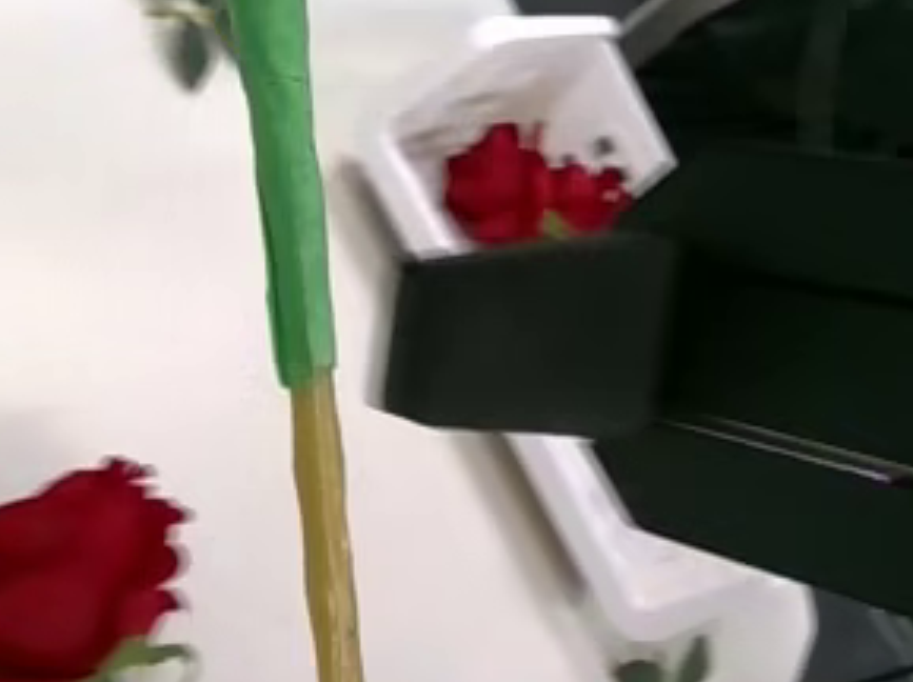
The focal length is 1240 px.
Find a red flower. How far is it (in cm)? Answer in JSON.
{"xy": [26, 607], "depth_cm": 36.9}
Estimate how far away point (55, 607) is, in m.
0.371
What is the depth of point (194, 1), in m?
0.673
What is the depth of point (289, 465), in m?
0.582
